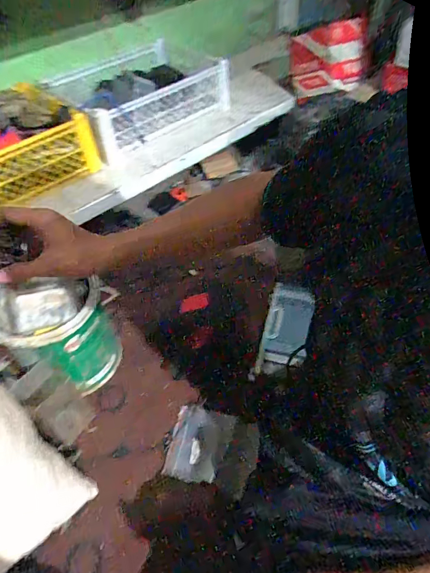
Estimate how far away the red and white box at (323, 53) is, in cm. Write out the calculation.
Endpoints: (328, 23), (328, 93)
True size ≈ 19.3 cm
Size in pixels = 93 - 23 = 70 px
Focal length ≈ 380 px
Distance = focal length · true size / size in pixels = 380 · 19.3 / 70 = 104.8 cm
